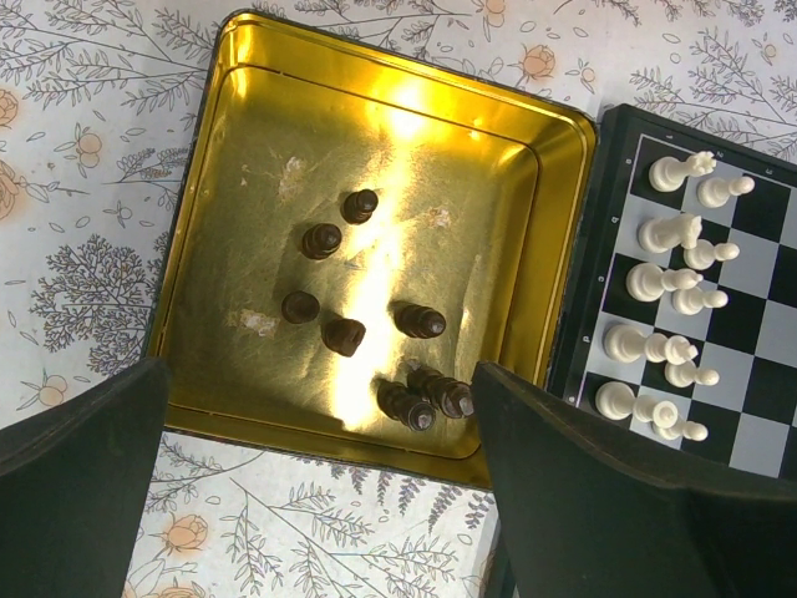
Along the approach axis only, how far from the fingertips to the small dark brown pawn located at column 321, row 239? A rough figure will do. Tell me briefly.
Around 8 centimetres forward.
the checkered board located at column 776, row 339 less than 13 centimetres from the end effector fingertips
(Y/N)
N
How far should I advance the hand so its fingertips are level with the gold tin located at column 336, row 118? A rough figure will do. Answer in a sentence.
That'd be 16 centimetres.
